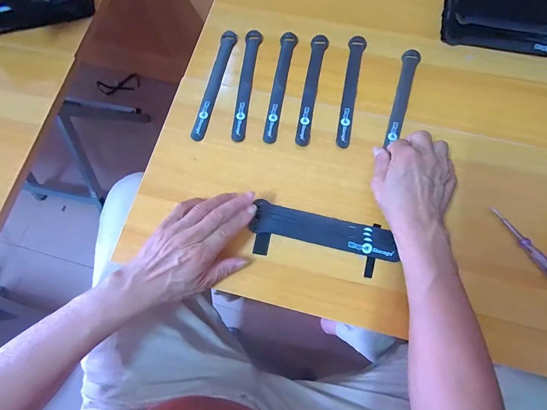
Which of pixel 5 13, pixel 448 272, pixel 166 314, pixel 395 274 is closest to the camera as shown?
pixel 448 272

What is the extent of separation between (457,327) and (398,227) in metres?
0.111

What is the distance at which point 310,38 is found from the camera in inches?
18.20

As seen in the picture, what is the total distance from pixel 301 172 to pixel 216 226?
148mm

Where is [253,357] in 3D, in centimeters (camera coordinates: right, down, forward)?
(-5.7, 42.9, 79.5)

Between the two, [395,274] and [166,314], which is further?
[166,314]

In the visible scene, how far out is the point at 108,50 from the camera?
3.165 feet

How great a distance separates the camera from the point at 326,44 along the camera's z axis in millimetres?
459

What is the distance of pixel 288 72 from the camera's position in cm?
44.9

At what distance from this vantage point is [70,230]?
101.9 centimetres

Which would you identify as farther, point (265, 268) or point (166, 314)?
point (166, 314)

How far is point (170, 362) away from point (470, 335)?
369 mm

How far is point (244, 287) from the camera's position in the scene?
13.92 inches

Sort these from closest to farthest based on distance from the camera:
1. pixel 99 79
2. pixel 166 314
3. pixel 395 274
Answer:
pixel 395 274, pixel 166 314, pixel 99 79

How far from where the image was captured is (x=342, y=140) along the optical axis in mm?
410

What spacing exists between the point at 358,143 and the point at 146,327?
1.299 feet

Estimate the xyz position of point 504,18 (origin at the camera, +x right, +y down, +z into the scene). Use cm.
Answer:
(34.4, -27.9, 42.1)

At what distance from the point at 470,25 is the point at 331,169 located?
1.011 feet

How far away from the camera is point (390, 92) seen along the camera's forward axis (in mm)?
431

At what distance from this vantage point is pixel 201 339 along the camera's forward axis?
42.3 centimetres

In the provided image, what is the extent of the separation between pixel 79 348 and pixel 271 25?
0.524m

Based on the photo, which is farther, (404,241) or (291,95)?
(291,95)

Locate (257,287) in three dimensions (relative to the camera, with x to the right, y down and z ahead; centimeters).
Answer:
(-2.0, 10.4, 35.5)
